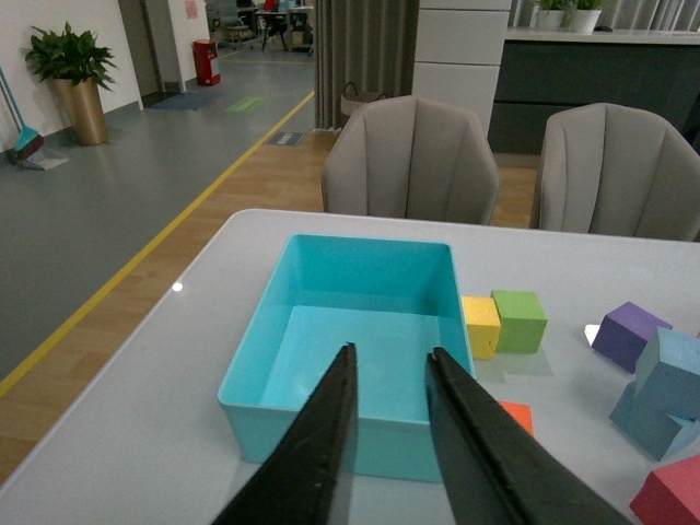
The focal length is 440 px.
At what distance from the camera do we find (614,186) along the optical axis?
996 mm

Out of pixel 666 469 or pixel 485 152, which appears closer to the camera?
pixel 666 469

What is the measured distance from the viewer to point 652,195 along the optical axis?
99.3 cm

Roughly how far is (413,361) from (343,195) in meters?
0.540

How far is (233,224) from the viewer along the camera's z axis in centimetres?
92.4

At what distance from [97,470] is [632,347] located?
629 millimetres

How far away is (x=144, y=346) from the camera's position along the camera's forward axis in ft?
1.951

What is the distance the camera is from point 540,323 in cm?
55.4

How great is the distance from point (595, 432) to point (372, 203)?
2.243ft

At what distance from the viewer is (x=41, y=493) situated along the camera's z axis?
1.385 ft

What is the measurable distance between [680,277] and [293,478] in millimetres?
936

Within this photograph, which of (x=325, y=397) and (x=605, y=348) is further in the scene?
(x=605, y=348)

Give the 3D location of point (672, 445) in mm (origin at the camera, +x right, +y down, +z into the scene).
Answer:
(331, 181, 443)

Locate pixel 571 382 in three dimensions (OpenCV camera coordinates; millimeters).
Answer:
(280, 143, 547)

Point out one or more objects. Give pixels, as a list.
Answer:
- turquoise bin [385, 446]

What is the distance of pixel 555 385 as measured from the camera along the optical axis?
0.543 metres

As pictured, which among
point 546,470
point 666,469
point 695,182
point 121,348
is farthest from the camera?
point 695,182

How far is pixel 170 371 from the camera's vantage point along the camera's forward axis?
1.824 ft
